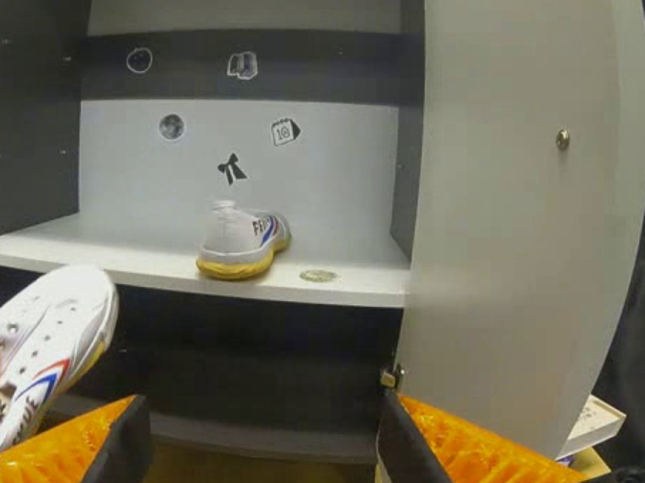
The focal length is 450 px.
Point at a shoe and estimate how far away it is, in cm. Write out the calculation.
Location: (246, 233)
Endpoints: (205, 234), (273, 254)
Size in the image = √((273 - 205)² + (254 - 234)²) = 71 px
Real size ≈ 6.6 cm
Depth = focal length × real size / size in the image = 450 × 6.6 / 71 = 41.8 cm
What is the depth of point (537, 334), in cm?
15.3
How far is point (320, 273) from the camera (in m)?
0.44
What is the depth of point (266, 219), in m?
0.44
